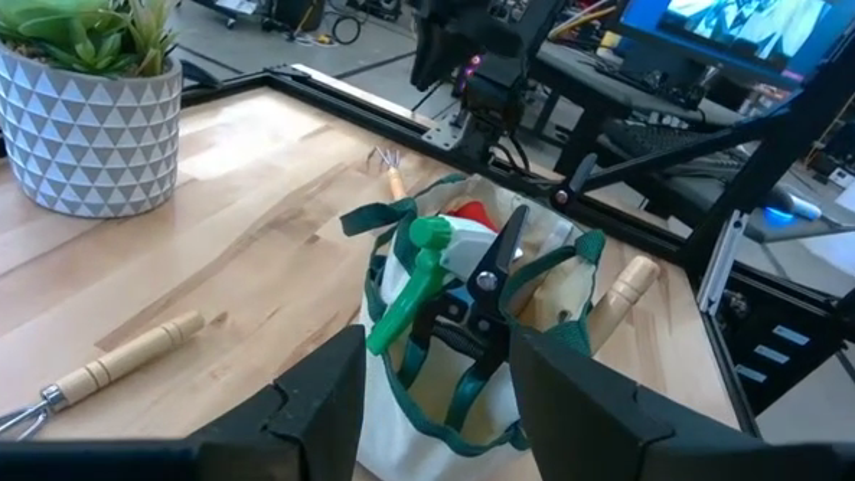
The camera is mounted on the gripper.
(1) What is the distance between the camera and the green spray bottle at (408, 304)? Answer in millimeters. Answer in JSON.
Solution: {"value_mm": 226}
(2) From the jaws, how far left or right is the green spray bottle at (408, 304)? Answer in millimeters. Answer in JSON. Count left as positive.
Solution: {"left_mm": 5}
